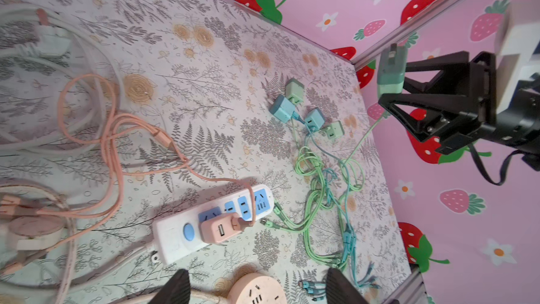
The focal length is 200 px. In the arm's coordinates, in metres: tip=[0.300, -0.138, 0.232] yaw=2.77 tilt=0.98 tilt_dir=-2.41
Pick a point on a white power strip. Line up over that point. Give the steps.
White power strip: at (175, 230)
Where the gripper would land: (166, 261)
Offset right in the picture ≈ 0.006 m
Offset up in the picture ≈ 0.032 m
Picture right, in the arm's axes = (cos(yaw), sin(yaw)) = (cos(2.77), sin(2.77)) = (-0.932, 0.363)
Picture up, in the arm's axes = (-sin(yaw), cos(yaw)) = (-0.363, -0.932)
Move = offset right × picture right + offset up × picture up = 0.006 × (-0.932, 0.363) + 0.032 × (-0.363, -0.932) = (-0.017, -0.028) m
Goal = tip + move = (0.300, -0.138) + (-0.017, -0.028) = (0.283, -0.166) m
Distance to move = √((-0.017)² + (-0.028)²) = 0.033 m
Lined up to begin with (within 0.02 m)? 0.033 ≥ 0.02, so no
